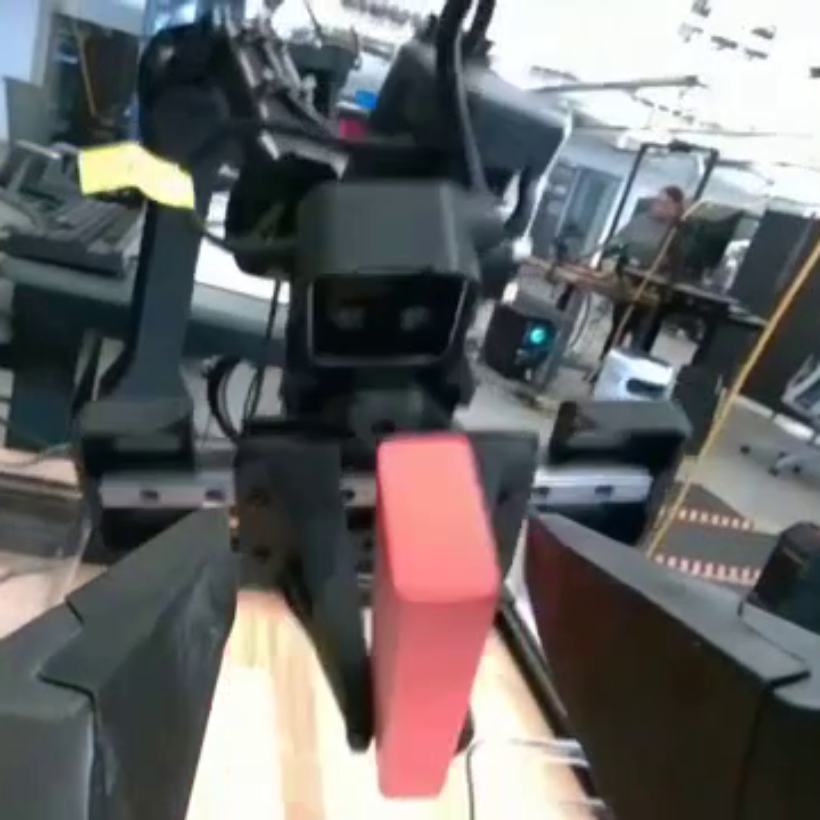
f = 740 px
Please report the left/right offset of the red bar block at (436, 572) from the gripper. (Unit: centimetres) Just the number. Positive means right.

+0.7

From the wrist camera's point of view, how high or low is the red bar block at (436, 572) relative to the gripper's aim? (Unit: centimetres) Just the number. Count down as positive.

+0.3

